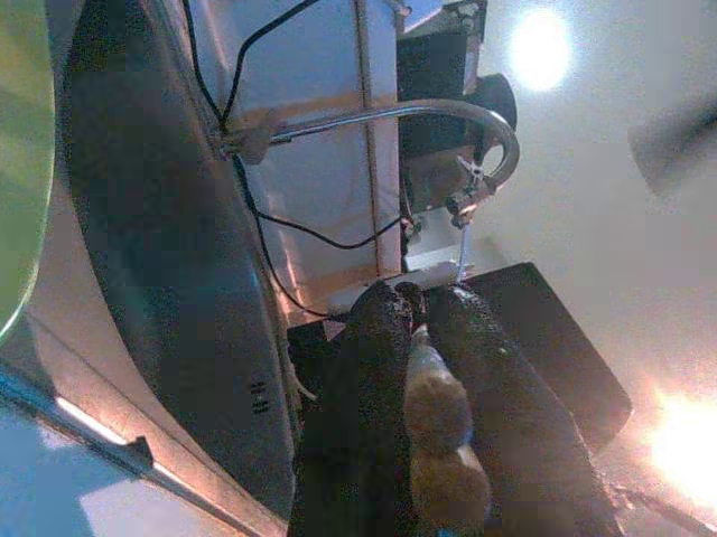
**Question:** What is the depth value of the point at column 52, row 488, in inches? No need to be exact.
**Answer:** 4 inches.

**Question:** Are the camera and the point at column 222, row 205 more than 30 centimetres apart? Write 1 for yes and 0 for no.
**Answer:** 1

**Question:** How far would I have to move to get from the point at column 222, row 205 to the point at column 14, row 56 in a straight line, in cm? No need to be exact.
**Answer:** 42 centimetres.

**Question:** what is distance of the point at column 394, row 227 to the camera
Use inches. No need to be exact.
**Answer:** 29 inches.

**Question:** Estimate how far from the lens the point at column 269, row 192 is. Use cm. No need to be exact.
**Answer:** 64 centimetres.

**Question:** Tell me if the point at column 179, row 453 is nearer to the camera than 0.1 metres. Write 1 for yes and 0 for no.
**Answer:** 0

